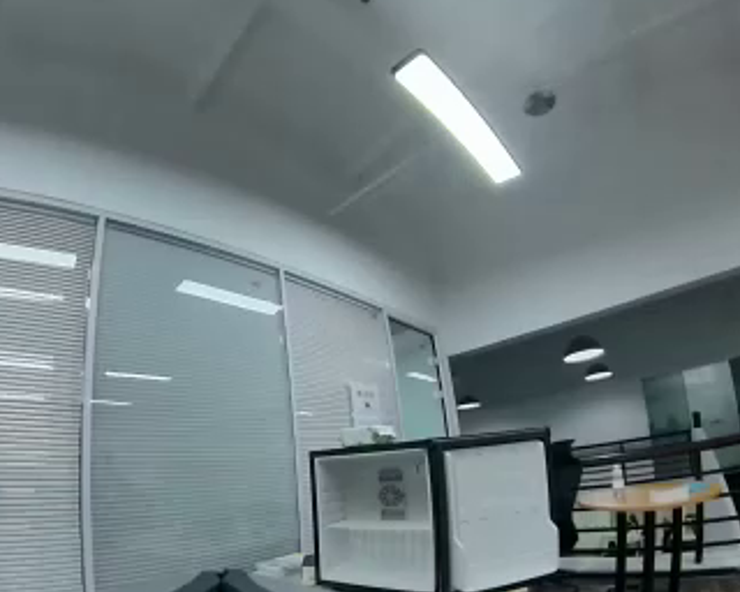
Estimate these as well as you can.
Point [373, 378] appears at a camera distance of 102.3 inches.
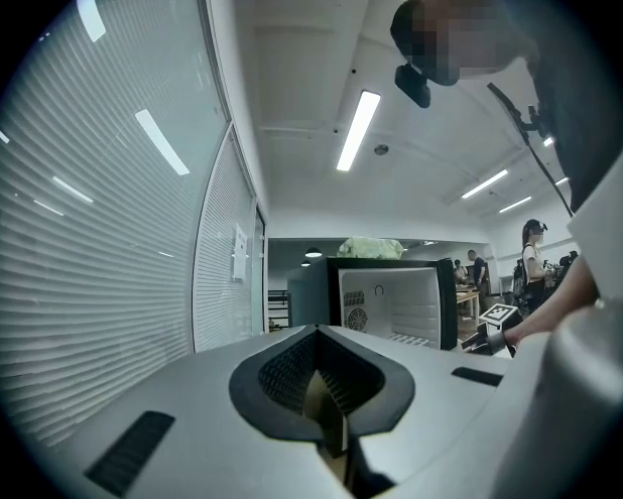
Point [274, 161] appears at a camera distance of 110.5 inches.
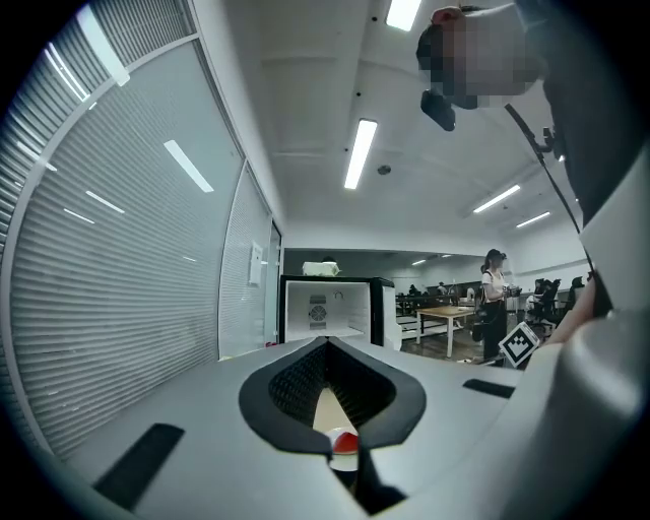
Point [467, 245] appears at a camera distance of 142.6 inches.
